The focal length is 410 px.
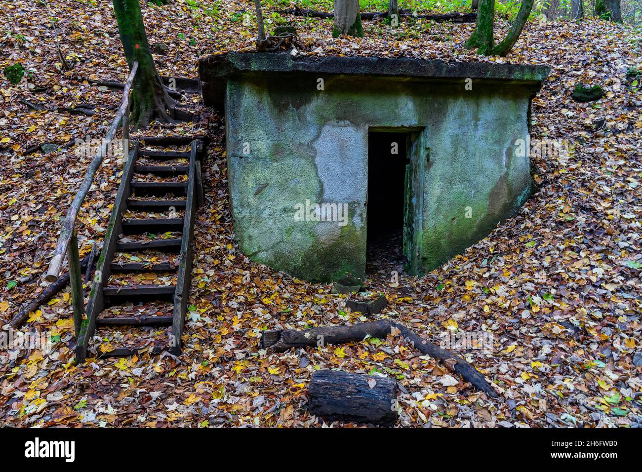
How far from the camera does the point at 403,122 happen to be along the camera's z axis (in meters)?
6.04

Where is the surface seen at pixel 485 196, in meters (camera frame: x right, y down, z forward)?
(2.60, -0.63, 6.45)

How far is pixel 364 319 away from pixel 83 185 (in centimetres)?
357

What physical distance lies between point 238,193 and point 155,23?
849 cm

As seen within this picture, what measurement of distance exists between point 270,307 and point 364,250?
1.78 metres

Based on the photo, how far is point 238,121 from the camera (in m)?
5.61

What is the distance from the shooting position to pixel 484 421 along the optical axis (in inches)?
133

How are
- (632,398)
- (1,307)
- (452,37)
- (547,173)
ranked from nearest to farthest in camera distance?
(632,398), (1,307), (547,173), (452,37)

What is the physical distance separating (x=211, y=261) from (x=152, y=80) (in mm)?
4030

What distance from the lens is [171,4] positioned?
12.6 m

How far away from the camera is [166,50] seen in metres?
10.4

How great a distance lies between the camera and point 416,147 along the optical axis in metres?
6.38

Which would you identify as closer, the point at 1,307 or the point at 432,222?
the point at 1,307

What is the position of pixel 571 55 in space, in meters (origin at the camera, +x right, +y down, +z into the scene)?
(5.88, -4.23, 9.58)

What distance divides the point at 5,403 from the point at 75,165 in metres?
4.27

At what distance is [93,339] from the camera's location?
422cm

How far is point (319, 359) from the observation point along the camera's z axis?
13.9ft

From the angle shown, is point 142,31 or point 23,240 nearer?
point 23,240

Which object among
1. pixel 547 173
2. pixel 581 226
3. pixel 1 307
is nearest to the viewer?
pixel 1 307

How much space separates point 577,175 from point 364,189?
3.41 m

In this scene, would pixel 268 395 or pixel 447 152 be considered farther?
pixel 447 152

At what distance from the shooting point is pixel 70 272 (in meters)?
4.01

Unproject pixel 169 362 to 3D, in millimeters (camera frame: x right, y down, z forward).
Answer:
(-1547, 1285, 4160)
